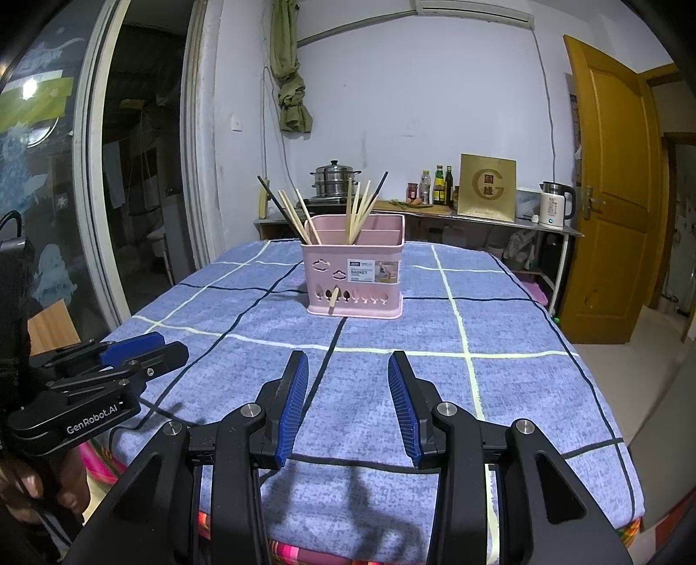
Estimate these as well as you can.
- How much depth separates the spot at pixel (225, 194) from the spot at pixel (259, 213) (m)? Number only.
= 0.27
- Is the spot at pixel (376, 72) in front of the spot at pixel (296, 512), as seen from the camera?
= no
- Calculate the distance from the spot at pixel (540, 269) to the spot at pixel (296, 512). Answer in m. Number only.
= 1.79
- Compute the depth of the spot at pixel (417, 99) in camera coordinates. Answer in m. Number only.
= 1.36
- the depth at the spot at pixel (540, 269) (m)? Number only.
= 1.37
- The spot at pixel (547, 238) — depth (m)? Number only.
= 1.28
- What's the distance between the spot at pixel (259, 213) and the spot at pixel (225, 194) (m)? Number only.
= 0.30
